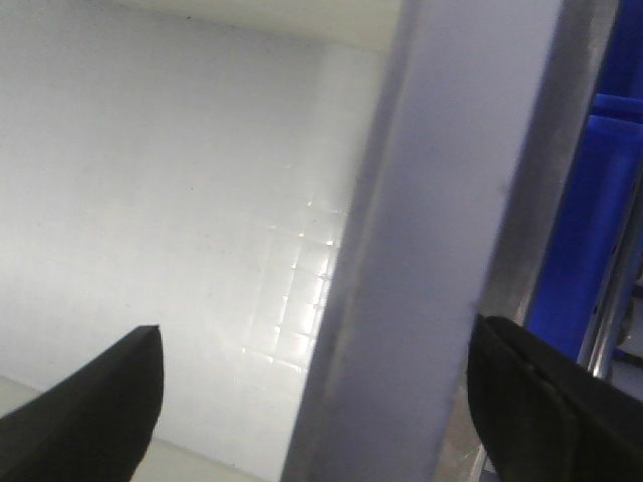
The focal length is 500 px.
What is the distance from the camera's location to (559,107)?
0.774 feet

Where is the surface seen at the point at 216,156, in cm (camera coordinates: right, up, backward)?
(-6.3, 4.1, -29.7)

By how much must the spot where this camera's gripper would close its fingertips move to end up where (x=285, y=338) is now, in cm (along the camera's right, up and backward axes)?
(-2.1, -3.6, -16.7)

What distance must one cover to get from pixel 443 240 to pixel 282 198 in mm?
221

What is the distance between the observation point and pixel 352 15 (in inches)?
8.26

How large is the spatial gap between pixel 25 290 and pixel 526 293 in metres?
0.300

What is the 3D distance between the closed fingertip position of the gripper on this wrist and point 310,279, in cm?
16.5

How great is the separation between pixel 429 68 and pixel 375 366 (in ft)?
0.143

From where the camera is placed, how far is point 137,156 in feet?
1.007

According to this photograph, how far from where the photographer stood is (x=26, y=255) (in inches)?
12.65

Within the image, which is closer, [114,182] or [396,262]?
[396,262]

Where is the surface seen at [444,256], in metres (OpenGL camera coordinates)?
(0.018, -0.005, -0.073)

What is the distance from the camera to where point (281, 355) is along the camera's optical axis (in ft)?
0.943

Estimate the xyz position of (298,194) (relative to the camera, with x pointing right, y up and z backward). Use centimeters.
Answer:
(-1.3, 1.8, -28.8)

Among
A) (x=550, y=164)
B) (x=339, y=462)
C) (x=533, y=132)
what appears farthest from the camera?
(x=550, y=164)

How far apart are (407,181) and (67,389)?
65mm

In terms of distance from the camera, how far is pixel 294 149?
0.947 ft

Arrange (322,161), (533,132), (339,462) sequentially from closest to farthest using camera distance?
1. (339,462)
2. (533,132)
3. (322,161)

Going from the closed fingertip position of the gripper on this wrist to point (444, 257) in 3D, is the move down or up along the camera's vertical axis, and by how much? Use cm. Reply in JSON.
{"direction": "up", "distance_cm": 2.5}

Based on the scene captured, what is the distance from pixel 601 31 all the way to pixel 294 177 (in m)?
0.168

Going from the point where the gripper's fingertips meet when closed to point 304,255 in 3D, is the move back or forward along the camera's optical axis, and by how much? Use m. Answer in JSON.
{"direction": "forward", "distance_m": 0.167}

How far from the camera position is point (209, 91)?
0.978 ft

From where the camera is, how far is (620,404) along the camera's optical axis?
90 mm

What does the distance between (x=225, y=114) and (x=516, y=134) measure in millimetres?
246

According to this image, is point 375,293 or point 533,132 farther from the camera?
point 533,132

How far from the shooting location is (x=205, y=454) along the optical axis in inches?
11.56

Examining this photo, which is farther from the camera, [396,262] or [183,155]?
[183,155]
